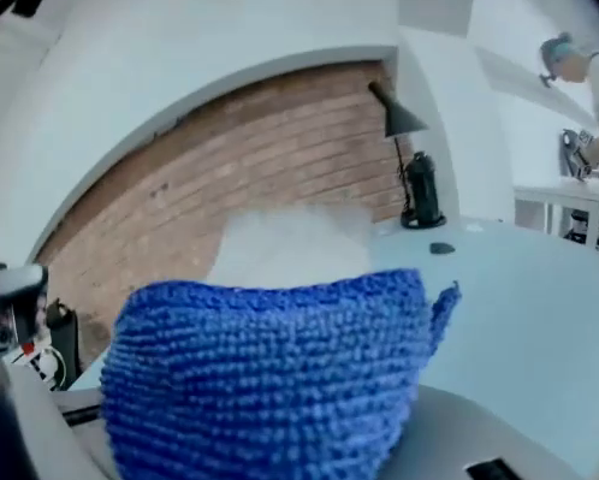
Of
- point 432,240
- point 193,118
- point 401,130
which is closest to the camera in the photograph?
point 432,240

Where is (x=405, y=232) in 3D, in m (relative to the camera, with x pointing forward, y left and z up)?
(0.524, -0.326, 0.028)

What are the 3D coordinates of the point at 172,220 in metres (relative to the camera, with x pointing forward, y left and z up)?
(0.686, 0.546, 0.097)

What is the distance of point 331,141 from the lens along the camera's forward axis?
677 mm

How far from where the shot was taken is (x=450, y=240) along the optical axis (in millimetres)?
382

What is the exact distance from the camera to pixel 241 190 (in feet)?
2.257

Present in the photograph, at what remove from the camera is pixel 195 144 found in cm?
63.8

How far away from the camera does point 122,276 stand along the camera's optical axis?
70.6cm

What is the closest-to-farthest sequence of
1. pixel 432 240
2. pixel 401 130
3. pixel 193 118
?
pixel 432 240, pixel 401 130, pixel 193 118

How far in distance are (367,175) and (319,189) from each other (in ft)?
0.680

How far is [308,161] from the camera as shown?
68.7cm

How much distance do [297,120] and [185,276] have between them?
81.5 cm

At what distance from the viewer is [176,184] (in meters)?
0.660

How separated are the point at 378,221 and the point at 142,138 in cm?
103.4

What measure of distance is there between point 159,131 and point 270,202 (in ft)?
1.904

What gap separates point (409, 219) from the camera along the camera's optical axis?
1.922 feet

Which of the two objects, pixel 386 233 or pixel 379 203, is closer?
pixel 386 233

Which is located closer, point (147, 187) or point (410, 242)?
point (410, 242)

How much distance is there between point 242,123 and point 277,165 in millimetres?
220

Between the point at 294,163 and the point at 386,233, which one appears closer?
the point at 386,233

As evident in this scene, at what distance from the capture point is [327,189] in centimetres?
71.2

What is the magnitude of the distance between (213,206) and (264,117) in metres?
0.403

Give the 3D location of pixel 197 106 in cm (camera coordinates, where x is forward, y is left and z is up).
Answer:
(60.2, 39.7, 56.0)
